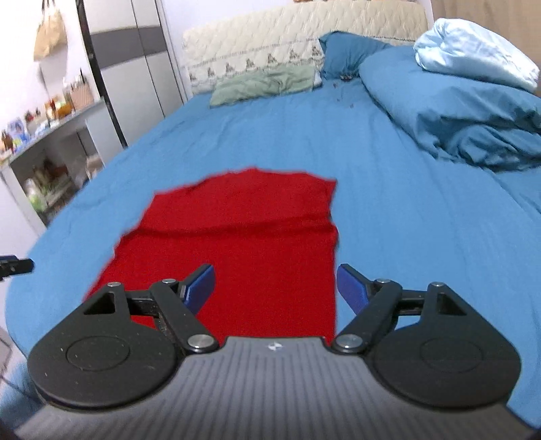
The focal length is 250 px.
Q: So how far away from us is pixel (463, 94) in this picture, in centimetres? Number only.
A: 41.8
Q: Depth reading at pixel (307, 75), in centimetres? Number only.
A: 122.5
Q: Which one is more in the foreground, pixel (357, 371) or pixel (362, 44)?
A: pixel (357, 371)
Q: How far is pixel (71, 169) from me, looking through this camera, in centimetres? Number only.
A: 107.1
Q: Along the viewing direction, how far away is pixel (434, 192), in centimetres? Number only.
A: 41.6
